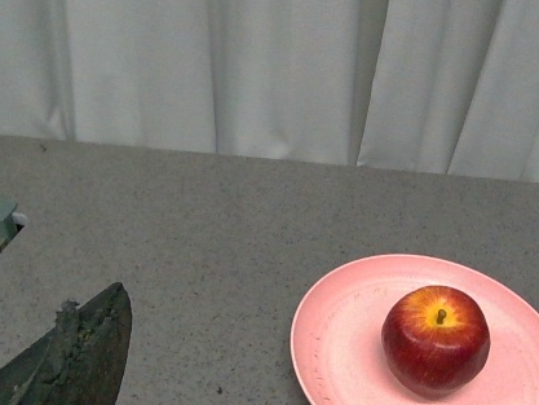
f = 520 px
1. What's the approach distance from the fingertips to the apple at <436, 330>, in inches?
About 8 inches.
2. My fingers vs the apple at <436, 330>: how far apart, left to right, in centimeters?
Right 10 centimeters.
